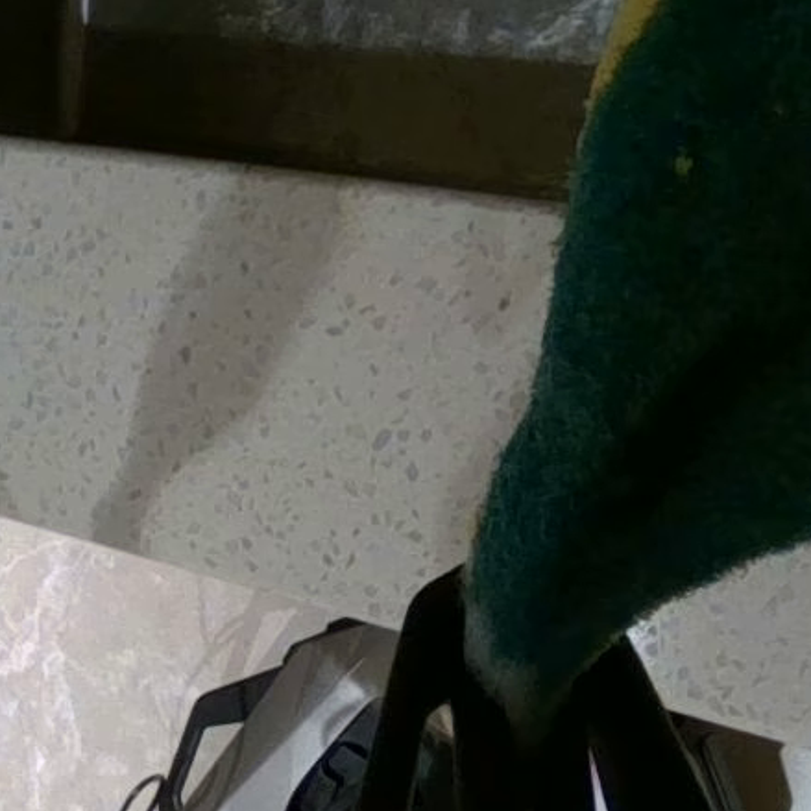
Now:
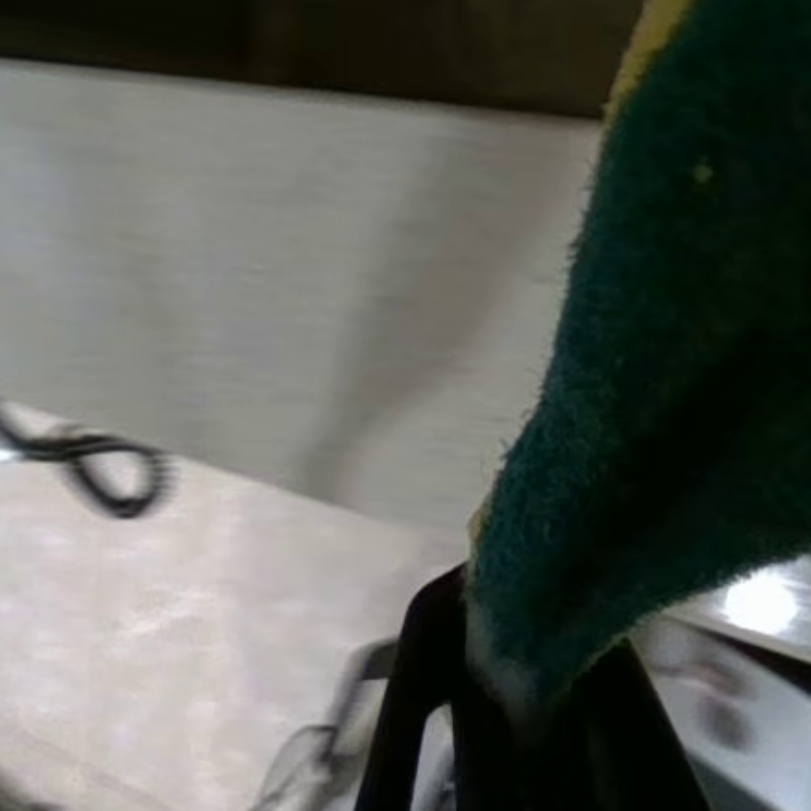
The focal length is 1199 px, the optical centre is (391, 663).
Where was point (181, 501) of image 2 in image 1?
[5, 554]
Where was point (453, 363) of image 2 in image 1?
[244, 410]
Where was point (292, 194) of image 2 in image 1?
[80, 247]
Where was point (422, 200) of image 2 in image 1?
[207, 253]
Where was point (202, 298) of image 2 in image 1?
out of view
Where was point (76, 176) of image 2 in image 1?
out of view
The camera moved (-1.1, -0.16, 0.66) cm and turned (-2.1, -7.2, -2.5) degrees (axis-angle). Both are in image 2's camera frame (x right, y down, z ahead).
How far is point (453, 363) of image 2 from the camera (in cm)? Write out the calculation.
In image 1: (244, 410)
Lens distortion: small
Without the rotation = (244, 410) rotated by (2.1, 7.2, 2.5) degrees = (407, 363)
Parallax in x = 407 − 453 = -46 px
Pixels from centre = 407 − 391 = 16 px
Depth = (focal length × move right − pixels from centre × move ahead) ÷ parallax = (1199 × (-1.1) − 16 × 0.66) ÷ (-46) = (-1318.9 − 10.56) ÷ (-46) = -1329.46 ÷ (-46) = 28.9 cm
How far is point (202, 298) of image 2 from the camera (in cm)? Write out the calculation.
In image 1: out of view, so can't triangulate
Depth by eye ≈ 32.1 cm
